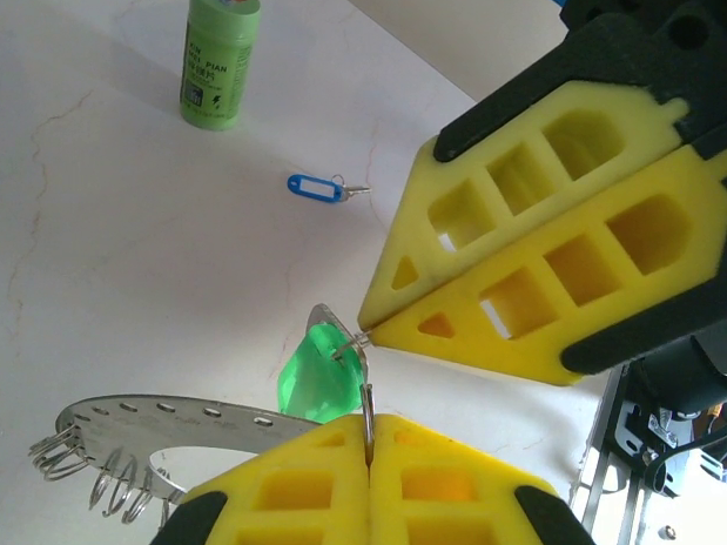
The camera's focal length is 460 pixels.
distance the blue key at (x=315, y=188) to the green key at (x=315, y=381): 29.8 cm
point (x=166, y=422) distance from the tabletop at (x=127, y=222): 23.6 cm
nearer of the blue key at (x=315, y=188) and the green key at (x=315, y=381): the green key
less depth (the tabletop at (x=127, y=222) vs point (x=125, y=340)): point (x=125, y=340)
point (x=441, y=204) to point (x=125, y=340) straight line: 25.1 cm
